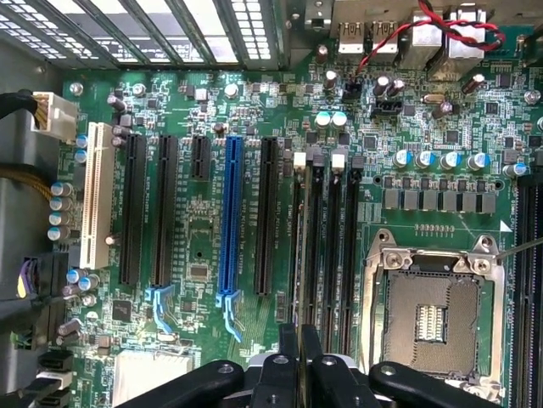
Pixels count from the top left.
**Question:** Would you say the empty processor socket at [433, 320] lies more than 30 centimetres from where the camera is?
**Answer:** No.

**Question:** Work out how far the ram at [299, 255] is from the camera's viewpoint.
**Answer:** About 19.4 centimetres.

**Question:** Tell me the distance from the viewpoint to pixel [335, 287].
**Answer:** About 19.2 centimetres.

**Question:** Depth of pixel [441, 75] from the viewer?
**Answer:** About 18.4 centimetres.

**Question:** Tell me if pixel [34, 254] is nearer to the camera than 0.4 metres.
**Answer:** Yes.

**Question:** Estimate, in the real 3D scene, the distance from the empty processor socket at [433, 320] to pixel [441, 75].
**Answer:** About 13.7 centimetres.

